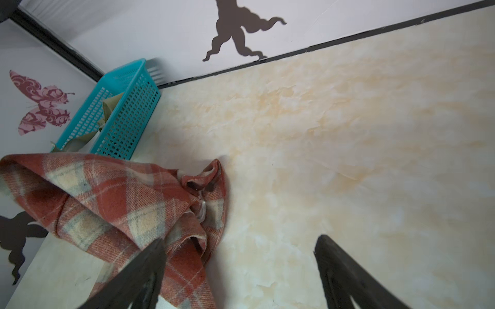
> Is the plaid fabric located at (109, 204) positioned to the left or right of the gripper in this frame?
left
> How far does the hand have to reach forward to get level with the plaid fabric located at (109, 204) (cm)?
11.2 centimetres
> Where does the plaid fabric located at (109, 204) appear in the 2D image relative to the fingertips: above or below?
above
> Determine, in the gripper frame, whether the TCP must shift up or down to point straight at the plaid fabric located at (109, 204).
down
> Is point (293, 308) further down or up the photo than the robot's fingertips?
down
